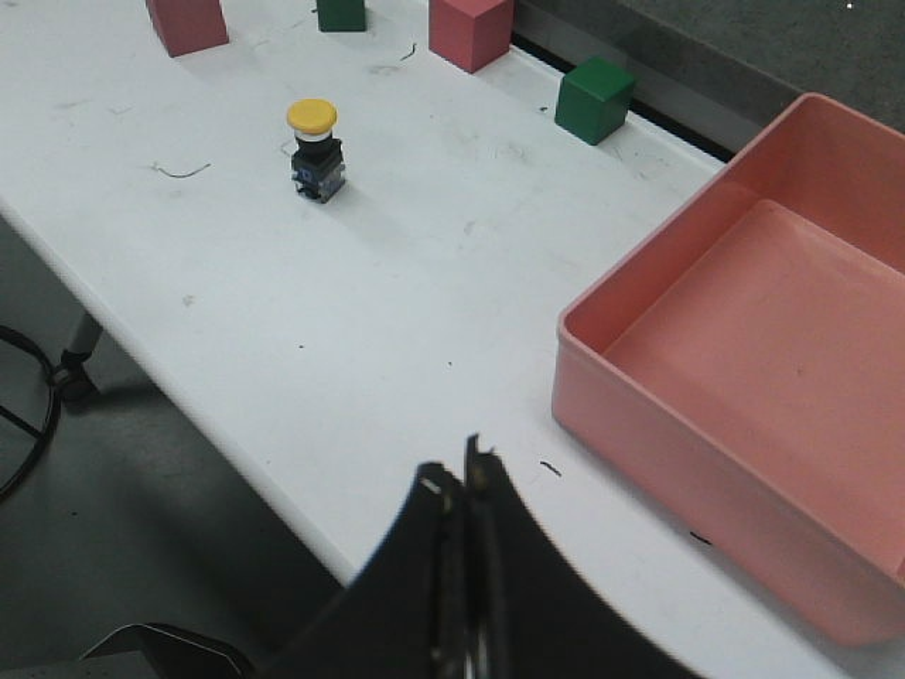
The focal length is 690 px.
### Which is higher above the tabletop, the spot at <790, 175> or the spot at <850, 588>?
spot at <850, 588>

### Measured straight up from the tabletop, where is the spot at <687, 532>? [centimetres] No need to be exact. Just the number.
0

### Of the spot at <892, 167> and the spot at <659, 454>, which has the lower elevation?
spot at <659, 454>

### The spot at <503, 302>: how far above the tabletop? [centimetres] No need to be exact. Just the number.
0

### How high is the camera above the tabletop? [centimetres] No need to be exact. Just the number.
41

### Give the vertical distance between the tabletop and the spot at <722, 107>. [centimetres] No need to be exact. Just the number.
5

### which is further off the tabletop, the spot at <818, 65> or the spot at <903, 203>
spot at <818, 65>

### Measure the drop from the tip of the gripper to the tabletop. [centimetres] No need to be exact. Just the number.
30

